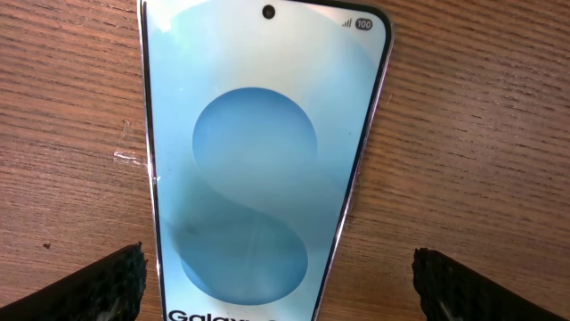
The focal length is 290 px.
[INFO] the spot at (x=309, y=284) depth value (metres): 0.12
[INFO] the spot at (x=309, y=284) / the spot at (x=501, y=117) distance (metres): 0.10
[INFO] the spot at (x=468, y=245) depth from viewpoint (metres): 0.13
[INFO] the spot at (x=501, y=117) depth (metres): 0.10
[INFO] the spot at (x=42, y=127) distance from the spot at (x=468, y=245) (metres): 0.18
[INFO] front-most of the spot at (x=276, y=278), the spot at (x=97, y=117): spot at (x=97, y=117)
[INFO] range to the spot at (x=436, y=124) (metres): 0.10
